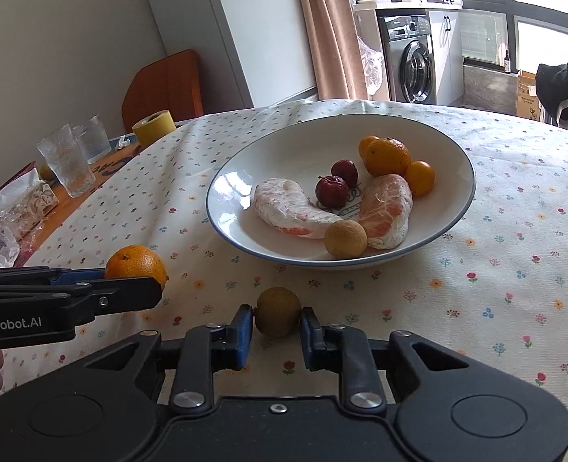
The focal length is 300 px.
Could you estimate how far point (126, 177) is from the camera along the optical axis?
414mm

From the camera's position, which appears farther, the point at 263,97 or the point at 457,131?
the point at 263,97

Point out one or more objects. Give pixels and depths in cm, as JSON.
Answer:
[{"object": "small brown fruit", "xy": [276, 311], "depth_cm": 13.6}, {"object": "white bowl", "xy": [455, 215], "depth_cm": 15.3}, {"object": "floral cloth", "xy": [512, 288], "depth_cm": 14.7}]

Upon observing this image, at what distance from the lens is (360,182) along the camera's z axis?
10.08 inches

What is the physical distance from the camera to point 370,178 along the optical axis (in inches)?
10.06

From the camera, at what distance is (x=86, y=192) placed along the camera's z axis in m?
0.456

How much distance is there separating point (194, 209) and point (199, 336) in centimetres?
22.4

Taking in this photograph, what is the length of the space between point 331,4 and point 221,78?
54.0 centimetres

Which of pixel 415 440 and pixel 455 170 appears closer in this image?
pixel 415 440

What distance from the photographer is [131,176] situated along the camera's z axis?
0.416m

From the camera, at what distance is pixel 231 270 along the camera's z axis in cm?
21.8

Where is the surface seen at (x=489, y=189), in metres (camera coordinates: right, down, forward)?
(0.180, -0.038, 0.219)

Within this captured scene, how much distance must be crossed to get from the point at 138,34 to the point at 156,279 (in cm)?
138.3

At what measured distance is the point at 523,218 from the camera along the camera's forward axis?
0.605 feet

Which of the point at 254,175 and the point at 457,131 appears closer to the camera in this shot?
the point at 254,175

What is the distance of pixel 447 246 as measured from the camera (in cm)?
18.8

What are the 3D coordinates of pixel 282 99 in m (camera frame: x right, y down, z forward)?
(-0.005, -0.487, 1.053)

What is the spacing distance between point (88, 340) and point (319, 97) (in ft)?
3.911
